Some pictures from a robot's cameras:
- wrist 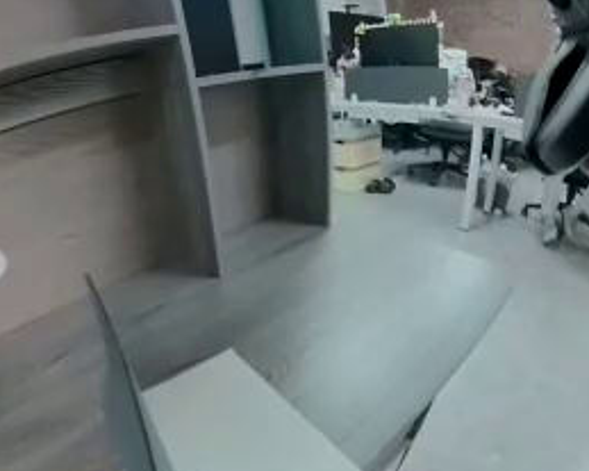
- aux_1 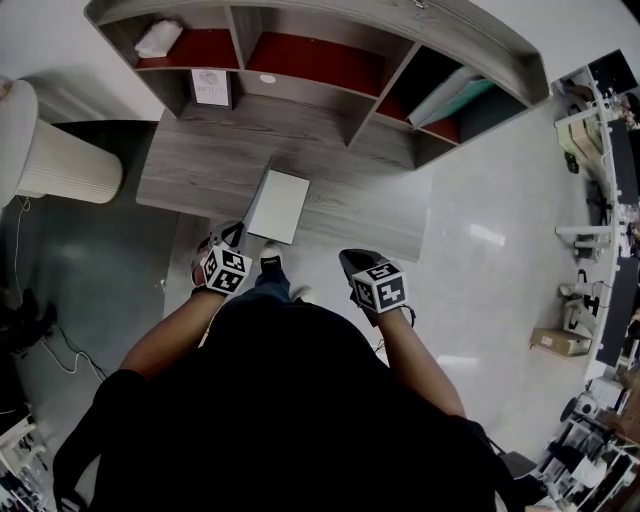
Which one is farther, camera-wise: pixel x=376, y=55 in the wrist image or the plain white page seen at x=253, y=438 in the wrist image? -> pixel x=376, y=55 in the wrist image
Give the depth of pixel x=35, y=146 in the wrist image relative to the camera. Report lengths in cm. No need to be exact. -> 38 cm
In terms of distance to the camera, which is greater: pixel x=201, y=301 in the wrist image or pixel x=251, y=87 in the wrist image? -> pixel x=251, y=87 in the wrist image
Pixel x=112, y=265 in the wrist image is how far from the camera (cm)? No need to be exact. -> 50 cm
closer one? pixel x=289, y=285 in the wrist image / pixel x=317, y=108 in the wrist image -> pixel x=289, y=285 in the wrist image
